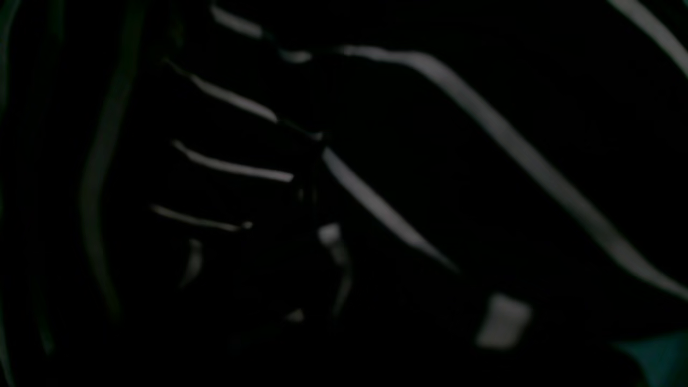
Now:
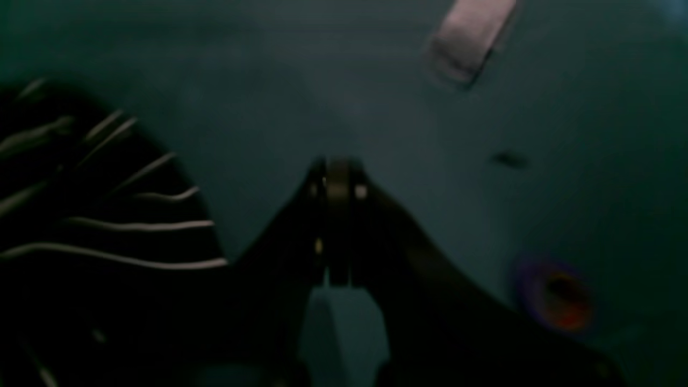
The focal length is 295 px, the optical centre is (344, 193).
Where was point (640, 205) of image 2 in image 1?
out of view
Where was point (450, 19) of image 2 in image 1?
out of view
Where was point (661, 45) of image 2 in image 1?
out of view
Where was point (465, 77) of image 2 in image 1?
out of view
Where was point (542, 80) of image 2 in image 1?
out of view
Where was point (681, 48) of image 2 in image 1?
out of view
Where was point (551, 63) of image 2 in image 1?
out of view
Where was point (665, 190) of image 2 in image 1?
out of view
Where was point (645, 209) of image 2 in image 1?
out of view
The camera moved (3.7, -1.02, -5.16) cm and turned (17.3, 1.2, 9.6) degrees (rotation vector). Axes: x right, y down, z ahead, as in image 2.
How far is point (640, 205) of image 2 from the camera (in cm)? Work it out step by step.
Match in image 1: out of view, so can't triangulate
Depth: about 26.5 cm
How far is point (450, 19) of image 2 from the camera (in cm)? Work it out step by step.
Match in image 1: out of view, so can't triangulate
Depth: about 27.3 cm
